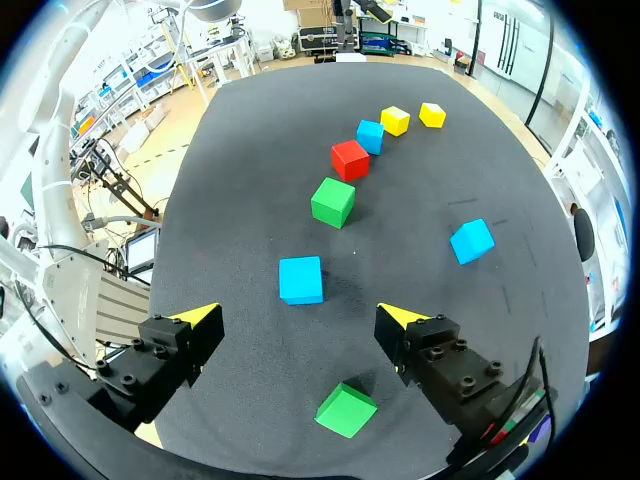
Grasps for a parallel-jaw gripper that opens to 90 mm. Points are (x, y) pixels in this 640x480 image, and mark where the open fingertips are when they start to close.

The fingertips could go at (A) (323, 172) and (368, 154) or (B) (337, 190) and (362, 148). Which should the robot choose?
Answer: A

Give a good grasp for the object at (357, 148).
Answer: [[326, 150], [375, 184]]

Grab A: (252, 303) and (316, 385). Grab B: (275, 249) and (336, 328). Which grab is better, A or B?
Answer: B

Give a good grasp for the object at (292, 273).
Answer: [[273, 286], [335, 283]]

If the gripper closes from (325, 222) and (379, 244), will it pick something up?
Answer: No

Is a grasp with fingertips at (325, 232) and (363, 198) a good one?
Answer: Yes

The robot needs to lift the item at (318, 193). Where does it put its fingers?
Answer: [[310, 198], [359, 218]]

